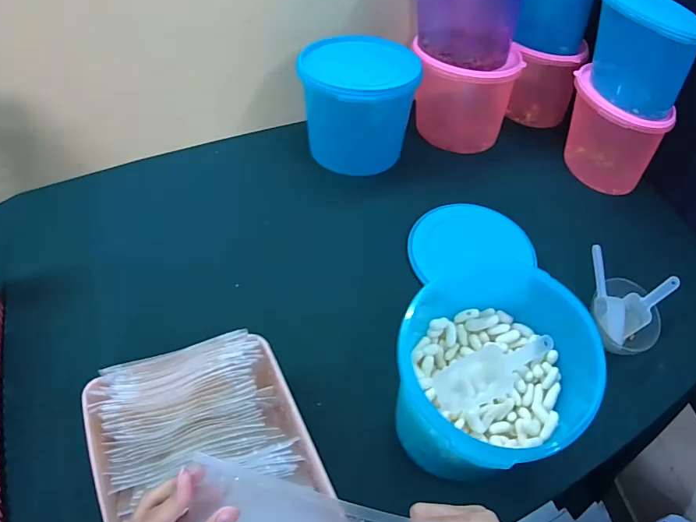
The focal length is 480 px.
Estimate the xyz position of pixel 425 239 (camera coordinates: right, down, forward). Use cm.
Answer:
(11.7, -3.1, 72.0)

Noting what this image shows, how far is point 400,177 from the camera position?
84.4cm

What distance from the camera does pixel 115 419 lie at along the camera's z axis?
1.413 ft

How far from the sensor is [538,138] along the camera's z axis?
0.93 metres

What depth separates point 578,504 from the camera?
1161 millimetres

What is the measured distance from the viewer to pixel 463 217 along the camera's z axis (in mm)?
750

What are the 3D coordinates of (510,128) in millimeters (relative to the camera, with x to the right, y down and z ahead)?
(345, -274, 940)

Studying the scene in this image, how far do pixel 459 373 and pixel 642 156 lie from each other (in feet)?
2.16

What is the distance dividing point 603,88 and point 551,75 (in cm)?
37.7

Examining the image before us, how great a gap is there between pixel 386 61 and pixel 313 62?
117 mm

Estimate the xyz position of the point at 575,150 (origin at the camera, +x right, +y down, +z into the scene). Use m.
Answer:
(0.469, -0.217, 0.880)

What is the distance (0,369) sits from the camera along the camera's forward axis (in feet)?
1.74

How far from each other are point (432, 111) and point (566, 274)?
1.301ft

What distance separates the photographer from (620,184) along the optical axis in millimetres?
815

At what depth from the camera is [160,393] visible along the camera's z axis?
0.45 m

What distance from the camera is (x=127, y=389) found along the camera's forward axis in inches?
17.77

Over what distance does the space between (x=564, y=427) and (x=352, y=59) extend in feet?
2.00

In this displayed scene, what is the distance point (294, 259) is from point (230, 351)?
0.26 meters
